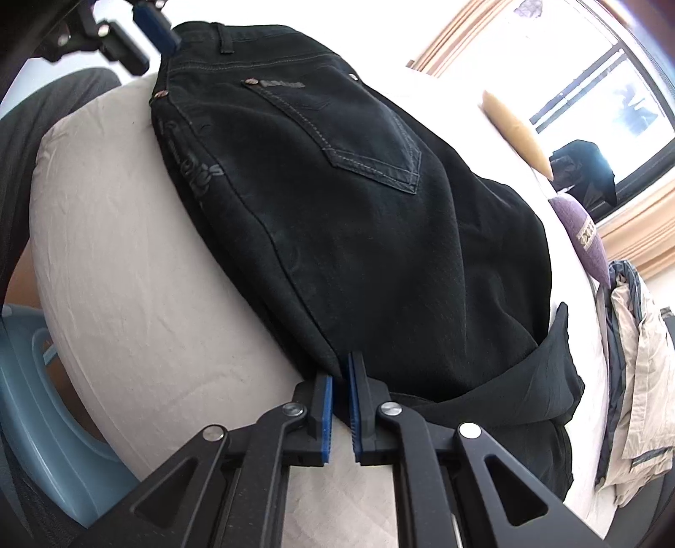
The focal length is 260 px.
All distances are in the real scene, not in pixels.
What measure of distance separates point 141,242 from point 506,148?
0.83 metres

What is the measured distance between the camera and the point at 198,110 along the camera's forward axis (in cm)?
10.9

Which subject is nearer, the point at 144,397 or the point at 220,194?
the point at 144,397

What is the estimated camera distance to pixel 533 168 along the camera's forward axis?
2.301 feet

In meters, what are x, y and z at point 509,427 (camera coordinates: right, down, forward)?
(0.125, 0.100, 0.139)

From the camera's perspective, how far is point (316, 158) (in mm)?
120

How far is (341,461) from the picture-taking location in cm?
9.7

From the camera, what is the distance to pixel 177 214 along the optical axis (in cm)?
10.3

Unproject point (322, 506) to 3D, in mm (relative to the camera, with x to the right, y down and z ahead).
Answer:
(-7, 95, 84)

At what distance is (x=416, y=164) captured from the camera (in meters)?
0.15

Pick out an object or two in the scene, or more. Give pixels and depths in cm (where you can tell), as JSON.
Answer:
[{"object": "jeans", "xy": [359, 219], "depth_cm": 12.2}, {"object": "window", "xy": [612, 84]}, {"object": "yellow cushion", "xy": [515, 127], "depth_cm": 60.9}, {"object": "blue plastic basket", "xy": [38, 405]}, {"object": "purple cushion", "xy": [584, 236]}]

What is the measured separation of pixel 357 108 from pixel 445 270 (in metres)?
0.12

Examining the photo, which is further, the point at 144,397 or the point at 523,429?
the point at 523,429

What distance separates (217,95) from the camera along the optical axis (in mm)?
120

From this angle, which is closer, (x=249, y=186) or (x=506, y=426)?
(x=249, y=186)

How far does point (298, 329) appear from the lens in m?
0.10

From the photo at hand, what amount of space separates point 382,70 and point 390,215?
402mm
